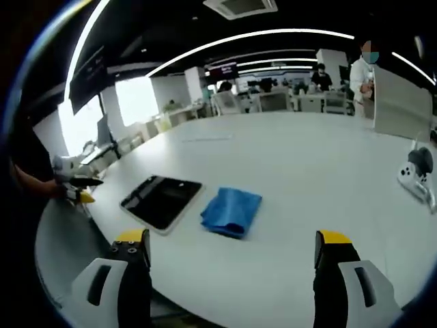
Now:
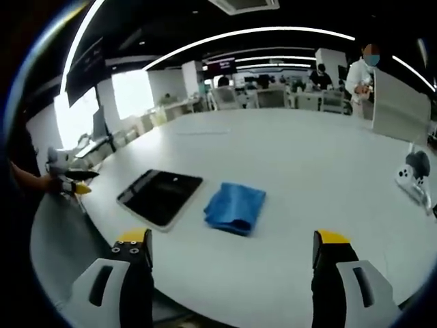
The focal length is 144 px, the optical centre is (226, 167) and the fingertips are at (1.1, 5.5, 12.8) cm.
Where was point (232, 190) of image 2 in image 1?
[228, 195]
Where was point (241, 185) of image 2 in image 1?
[237, 190]
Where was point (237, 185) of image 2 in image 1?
[234, 190]
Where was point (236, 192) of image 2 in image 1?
[232, 197]
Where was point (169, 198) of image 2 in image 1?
[171, 203]
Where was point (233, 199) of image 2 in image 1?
[229, 203]
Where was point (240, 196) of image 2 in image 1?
[235, 200]
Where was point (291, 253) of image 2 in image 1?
[285, 256]
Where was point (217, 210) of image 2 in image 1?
[213, 214]
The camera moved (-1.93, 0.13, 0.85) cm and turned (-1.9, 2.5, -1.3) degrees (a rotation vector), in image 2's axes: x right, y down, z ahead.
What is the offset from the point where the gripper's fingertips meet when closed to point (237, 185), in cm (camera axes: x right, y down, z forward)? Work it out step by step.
Same point in image 1: (234, 190)
Lens distortion: small
With the camera's turn undone = (234, 190) rotated by (1.9, -2.5, 1.3) degrees = (227, 185)
Shift in x = 227 - 237 = -10 px
Pixels from centre = 227 - 226 = 1 px
Depth = (focal length * move right - pixels from centre * move ahead) / shift = (144 * (-1.93) - 1 * 0.85) / (-10) = (-277.92 - 0.85) / (-10) = -278.77 / (-10) = 27.9 cm
Right of the camera: about 2.3 cm
Down from the camera: about 3.5 cm
From the fingertips = (right, down, depth) - fingertips = (2.3, 3.5, 27.9) - (1.1, 5.5, 12.8) = (1.2, -2.0, 15.1) cm
Between the fingers? no
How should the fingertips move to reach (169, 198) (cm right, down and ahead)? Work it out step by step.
Same point in image 1: (171, 203)
Lens distortion: small
With the camera's turn undone = (171, 203) rotated by (1.9, -2.5, 1.3) degrees = (163, 197)
Shift in x = 163 - 169 = -6 px, too small to triangulate
Estimated depth: about 29.6 cm
Right of the camera: about -12.5 cm
Down from the camera: about 6.8 cm
From the fingertips = (right, down, depth) - fingertips = (-12.5, 6.8, 29.6) - (1.1, 5.5, 12.8) = (-13.6, 1.3, 16.8) cm
Between the fingers? no
